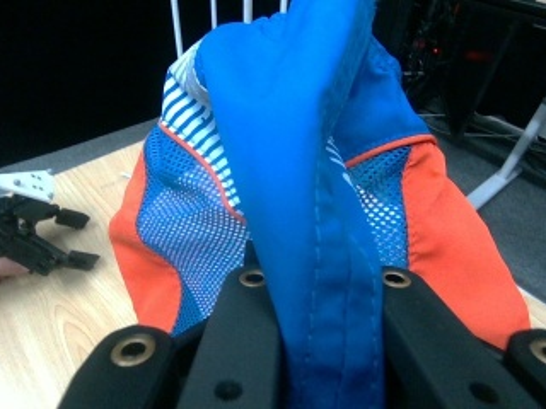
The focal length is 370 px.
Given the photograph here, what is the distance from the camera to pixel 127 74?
1445mm

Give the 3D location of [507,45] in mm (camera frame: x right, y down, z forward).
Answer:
(869, -592, 1381)

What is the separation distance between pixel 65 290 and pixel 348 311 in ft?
1.600

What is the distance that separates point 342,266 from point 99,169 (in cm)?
65.2

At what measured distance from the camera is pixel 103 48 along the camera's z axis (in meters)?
1.324

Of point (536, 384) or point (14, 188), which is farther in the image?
point (14, 188)

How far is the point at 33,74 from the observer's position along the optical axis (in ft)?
3.917

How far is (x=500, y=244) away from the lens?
1.405 meters

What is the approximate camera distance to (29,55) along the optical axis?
1159mm

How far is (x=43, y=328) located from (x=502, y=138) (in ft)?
7.112

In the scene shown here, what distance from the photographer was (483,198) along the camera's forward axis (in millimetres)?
1542

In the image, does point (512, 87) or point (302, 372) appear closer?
point (302, 372)

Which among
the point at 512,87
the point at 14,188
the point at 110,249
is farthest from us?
the point at 512,87

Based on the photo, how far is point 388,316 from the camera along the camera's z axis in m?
0.068

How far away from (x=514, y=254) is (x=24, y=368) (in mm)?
1514

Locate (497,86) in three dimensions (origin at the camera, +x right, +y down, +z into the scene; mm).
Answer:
(1176, -623, 1955)

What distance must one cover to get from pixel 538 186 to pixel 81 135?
1.968m

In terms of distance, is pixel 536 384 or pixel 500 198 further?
pixel 500 198

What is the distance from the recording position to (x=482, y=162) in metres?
1.801

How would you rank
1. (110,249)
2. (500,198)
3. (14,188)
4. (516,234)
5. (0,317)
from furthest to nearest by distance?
(500,198) → (516,234) → (110,249) → (0,317) → (14,188)

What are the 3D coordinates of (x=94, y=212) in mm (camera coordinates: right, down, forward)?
(-274, 12, 563)

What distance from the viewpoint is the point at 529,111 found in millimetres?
1906

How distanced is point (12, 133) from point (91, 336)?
1132 mm
